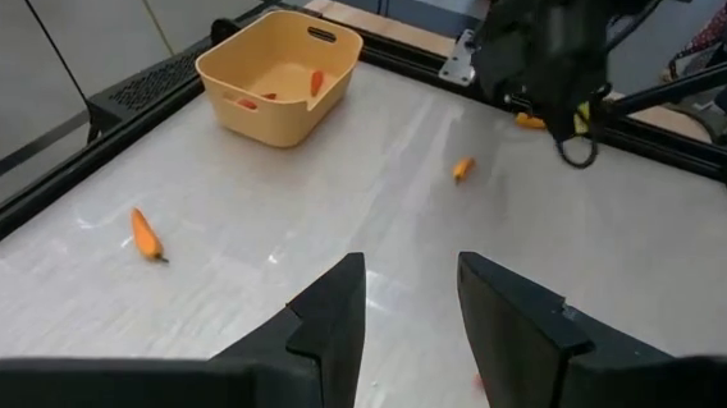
1. The spot at pixel x=122, y=72 and the spot at pixel x=714, y=7: how much farther off is the second one? A rough figure will do.
133 cm.
2. Say the depth of the spot at pixel x=407, y=197. A rough figure will do.
49 cm.
3. How far would I have to move to get from the spot at pixel x=506, y=338 to the spot at pixel x=1, y=334 in a straight line? A rough figure will do.
41 cm.
4. Estimate the distance between the camera and the spot at pixel x=289, y=150. A rough figure will do.
52 cm.
5. What distance is the spot at pixel x=248, y=406 from the camera at? A rough figure will do.
4 cm.
